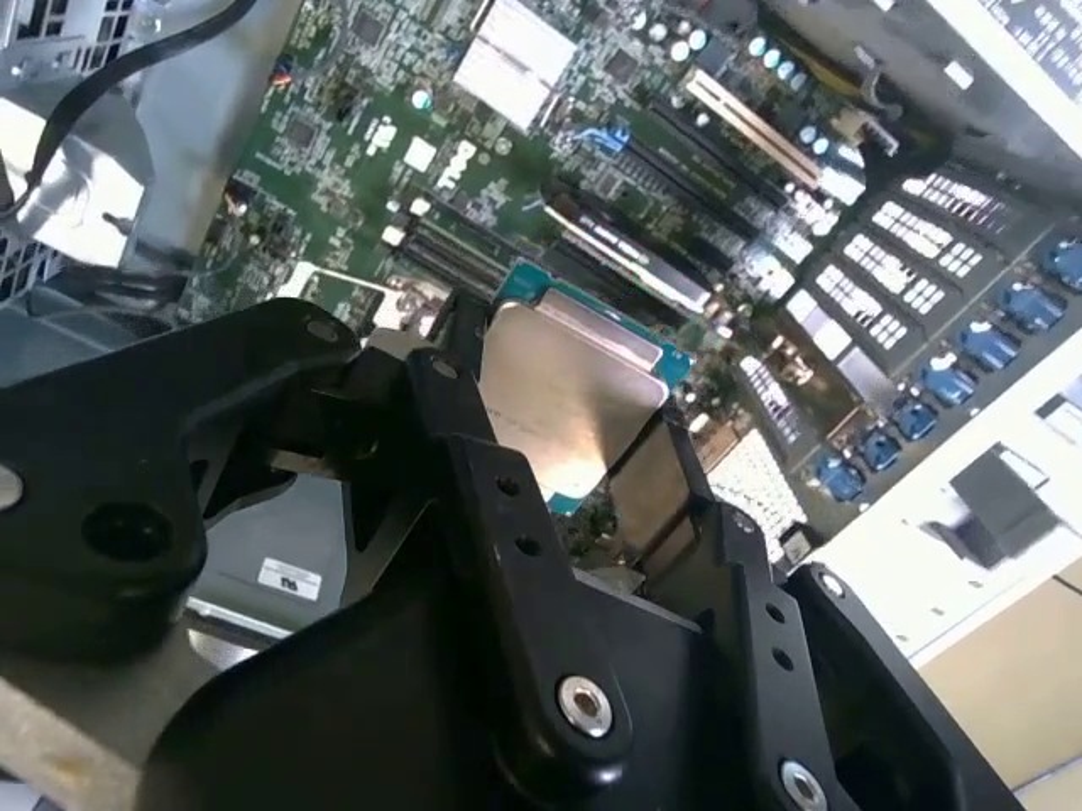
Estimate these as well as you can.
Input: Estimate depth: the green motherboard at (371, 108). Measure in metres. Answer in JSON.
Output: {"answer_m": 0.322}
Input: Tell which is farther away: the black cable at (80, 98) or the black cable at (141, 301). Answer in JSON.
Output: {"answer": "black cable at (141, 301)"}
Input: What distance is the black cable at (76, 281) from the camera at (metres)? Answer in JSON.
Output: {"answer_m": 0.377}
